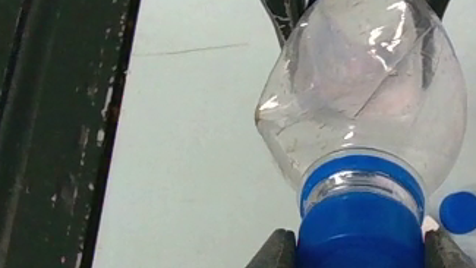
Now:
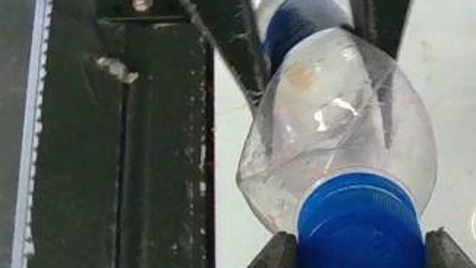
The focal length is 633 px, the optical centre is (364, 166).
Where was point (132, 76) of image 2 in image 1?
out of view
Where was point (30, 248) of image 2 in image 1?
out of view
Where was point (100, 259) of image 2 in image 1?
out of view
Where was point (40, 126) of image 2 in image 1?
out of view
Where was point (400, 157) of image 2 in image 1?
moved
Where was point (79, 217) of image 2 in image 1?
out of view
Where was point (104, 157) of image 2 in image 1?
out of view
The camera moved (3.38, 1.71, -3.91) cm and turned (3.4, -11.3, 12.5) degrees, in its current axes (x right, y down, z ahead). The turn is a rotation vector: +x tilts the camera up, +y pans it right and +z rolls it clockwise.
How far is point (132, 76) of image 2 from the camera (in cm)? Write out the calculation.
Same point in image 1: out of view, so can't triangulate
Depth by eye ≈ 46.9 cm
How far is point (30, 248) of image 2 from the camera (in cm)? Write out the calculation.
Same point in image 1: out of view, so can't triangulate
Depth by eye ≈ 42.4 cm
